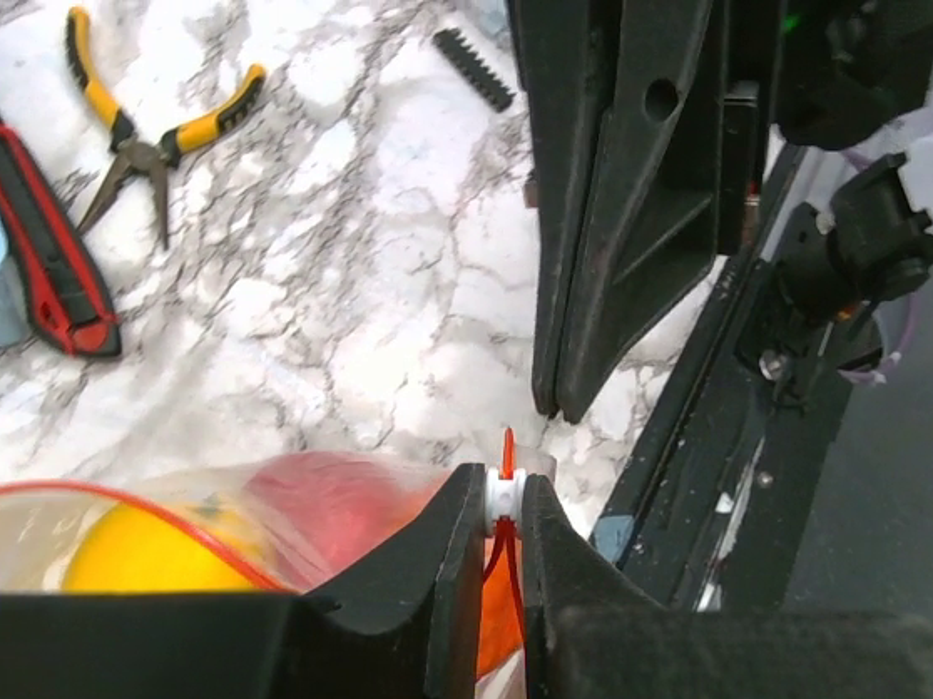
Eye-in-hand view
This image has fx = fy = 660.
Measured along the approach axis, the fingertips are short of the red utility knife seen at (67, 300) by 0.182m.
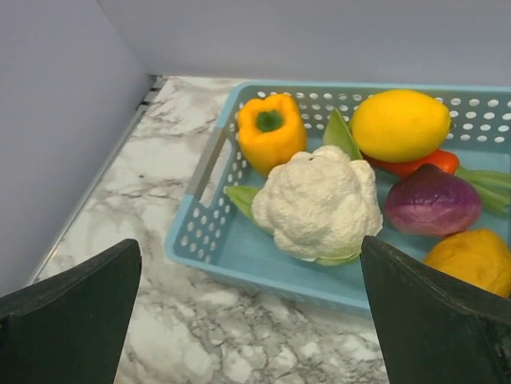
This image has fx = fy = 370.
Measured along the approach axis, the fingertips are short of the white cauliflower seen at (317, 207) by 0.113m.
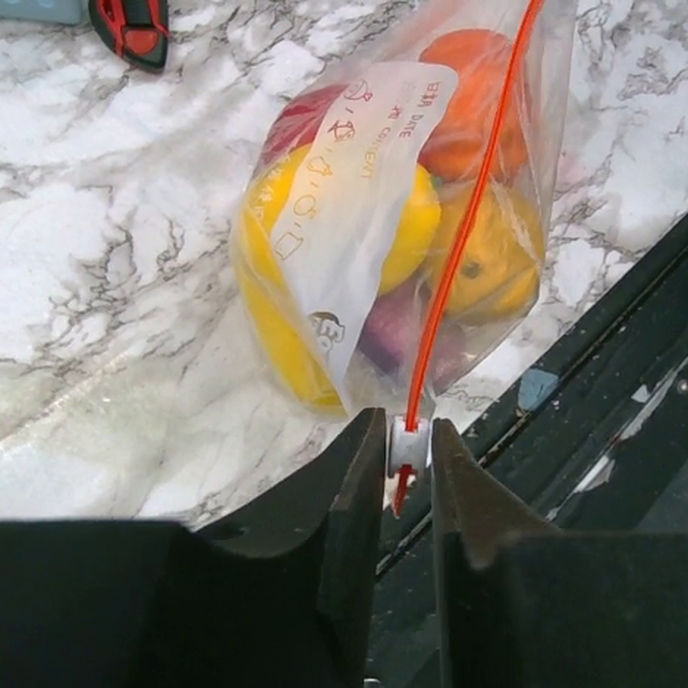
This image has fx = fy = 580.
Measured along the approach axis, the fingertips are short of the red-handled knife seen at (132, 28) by 0.262m.
